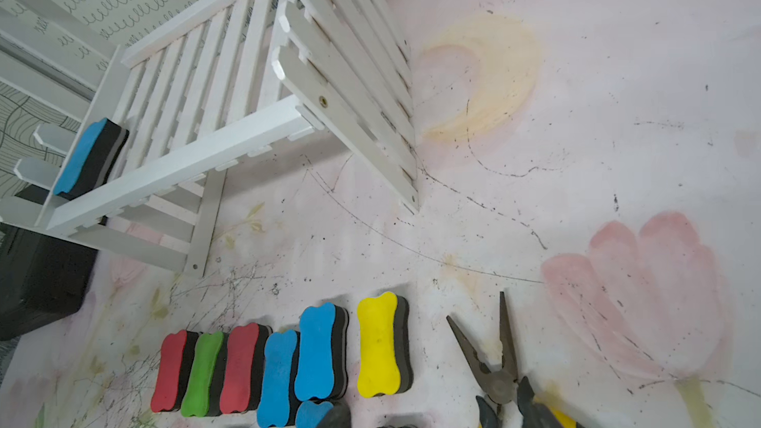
Operator: In the real world, how wide is the yellow-topped shelf eraser at (384, 373)?
Robot: The yellow-topped shelf eraser at (384, 373): about 37 millimeters.
Operator: Which is closer to where the photo was taken from, the yellow-topped shelf eraser at (384, 373) or the green eraser at (202, 396)?
Robot: the yellow-topped shelf eraser
Operator: Next, the distance between the blue eraser at (278, 403) and the yellow-topped shelf eraser at (384, 373).
Robot: That's roughly 103 millimeters.
Operator: Estimate depth: the blue eraser at (278, 403).
Robot: Somewhere near 284 millimeters.
